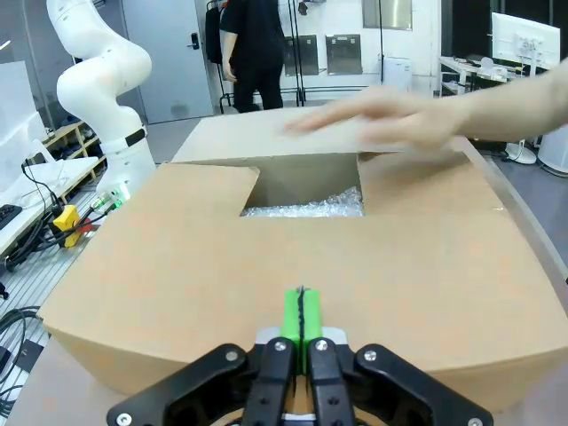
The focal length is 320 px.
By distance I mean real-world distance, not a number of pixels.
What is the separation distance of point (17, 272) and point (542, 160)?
3.388m

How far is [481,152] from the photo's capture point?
7.615 feet

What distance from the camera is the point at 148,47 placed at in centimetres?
325.7

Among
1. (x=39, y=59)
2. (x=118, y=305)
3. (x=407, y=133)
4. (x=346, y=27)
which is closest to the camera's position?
(x=118, y=305)

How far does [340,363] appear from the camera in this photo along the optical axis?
0.097m

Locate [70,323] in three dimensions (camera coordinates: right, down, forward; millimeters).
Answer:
(-139, 66, 166)

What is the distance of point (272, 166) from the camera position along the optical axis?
359 millimetres

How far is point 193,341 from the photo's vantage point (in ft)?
0.497

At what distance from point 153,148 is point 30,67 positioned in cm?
166.9

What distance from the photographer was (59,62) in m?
2.456

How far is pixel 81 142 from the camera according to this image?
2.612 m

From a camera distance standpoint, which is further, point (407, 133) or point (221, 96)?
point (221, 96)

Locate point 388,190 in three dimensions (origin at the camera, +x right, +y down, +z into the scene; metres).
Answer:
(0.092, -0.027, 0.269)

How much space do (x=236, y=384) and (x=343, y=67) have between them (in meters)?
4.022

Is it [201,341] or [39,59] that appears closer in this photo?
[201,341]

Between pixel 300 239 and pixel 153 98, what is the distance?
417.4 centimetres

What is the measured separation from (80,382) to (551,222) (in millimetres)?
2402

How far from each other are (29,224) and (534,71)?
130.83 inches

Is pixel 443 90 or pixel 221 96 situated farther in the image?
pixel 221 96

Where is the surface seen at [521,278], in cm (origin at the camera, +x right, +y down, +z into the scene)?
(15.2, 3.6, 16.1)

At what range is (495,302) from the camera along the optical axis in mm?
152

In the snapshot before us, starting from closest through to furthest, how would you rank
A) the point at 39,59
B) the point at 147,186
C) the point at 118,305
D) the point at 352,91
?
the point at 118,305 < the point at 147,186 < the point at 39,59 < the point at 352,91

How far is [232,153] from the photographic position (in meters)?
0.361
